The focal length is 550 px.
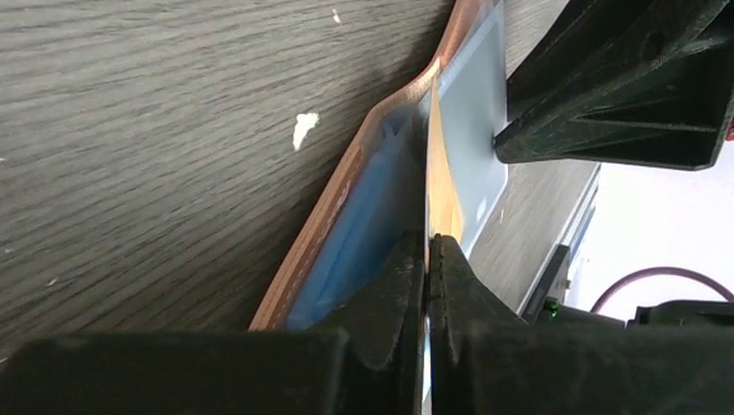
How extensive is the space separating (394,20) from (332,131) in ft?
0.13

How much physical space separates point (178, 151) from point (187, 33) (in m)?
0.02

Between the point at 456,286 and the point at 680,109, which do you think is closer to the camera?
the point at 456,286

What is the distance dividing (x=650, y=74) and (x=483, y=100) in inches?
2.24

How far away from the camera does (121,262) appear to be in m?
0.09

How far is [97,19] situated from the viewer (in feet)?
0.27

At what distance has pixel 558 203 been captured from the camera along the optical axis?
0.43 m

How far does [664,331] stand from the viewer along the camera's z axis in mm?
33

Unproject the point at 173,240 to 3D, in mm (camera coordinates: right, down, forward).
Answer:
(-34, 6, 102)

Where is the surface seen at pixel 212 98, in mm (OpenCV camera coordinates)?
(-27, -20, 102)

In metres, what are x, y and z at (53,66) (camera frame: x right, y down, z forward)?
(-0.041, -0.019, 0.078)

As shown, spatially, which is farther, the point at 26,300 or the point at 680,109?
the point at 680,109

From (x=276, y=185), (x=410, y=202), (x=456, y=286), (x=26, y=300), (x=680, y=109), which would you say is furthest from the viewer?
(x=680, y=109)

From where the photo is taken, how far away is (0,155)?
0.07 metres

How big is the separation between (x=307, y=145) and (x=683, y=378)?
0.11m

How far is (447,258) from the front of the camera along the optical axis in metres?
0.12

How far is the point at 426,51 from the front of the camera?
171 millimetres

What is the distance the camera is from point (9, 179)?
7.6 centimetres

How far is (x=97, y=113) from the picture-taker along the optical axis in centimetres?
8.4

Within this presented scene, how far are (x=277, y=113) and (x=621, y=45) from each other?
0.358ft

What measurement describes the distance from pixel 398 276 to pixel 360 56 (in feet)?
0.20

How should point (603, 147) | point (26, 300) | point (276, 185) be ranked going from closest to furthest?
point (26, 300)
point (276, 185)
point (603, 147)
